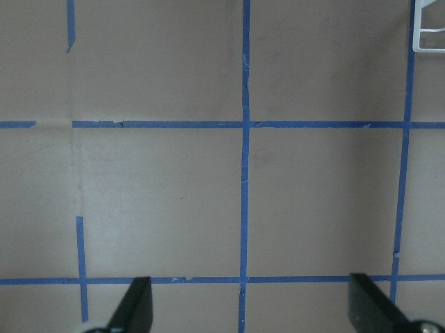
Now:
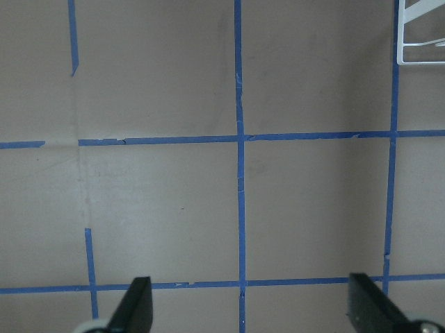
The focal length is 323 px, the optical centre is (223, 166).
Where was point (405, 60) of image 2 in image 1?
[421, 47]
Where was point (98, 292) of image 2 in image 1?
[88, 285]
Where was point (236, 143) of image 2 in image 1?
[240, 129]
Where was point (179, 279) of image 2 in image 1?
[176, 273]
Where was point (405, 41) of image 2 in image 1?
[422, 27]
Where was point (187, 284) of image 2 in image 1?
[184, 279]
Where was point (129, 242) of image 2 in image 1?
[123, 232]
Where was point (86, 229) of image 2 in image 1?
[77, 218]
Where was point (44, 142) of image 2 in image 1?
[35, 122]
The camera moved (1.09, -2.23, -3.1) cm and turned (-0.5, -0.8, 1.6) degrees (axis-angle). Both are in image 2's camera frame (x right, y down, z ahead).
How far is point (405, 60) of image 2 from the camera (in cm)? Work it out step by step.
Same point in image 1: (421, 47)
Lens distortion: small
Corrected for the turn = (421, 47) rotated by (0.5, 0.8, -1.6) degrees = (424, 37)
Shift in y = 37 - 60 = -23 px
Pixels from centre = 37 - 166 = -129 px
Depth = (focal length * move down - pixels from centre * move ahead) / shift = (323 * (-2.23) - (-129) * (-3.1)) / (-23) = (-720.29 - 399.9) / (-23) = -1120.19 / (-23) = 48.7 cm
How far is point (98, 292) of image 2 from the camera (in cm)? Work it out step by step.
Same point in image 1: (88, 285)
Lens distortion: small
Corrected for the turn = (88, 285) rotated by (0.5, 0.8, -1.6) degrees = (97, 285)
Shift in y = 285 - 292 = -7 px, too small to triangulate
Depth ≈ 53.1 cm
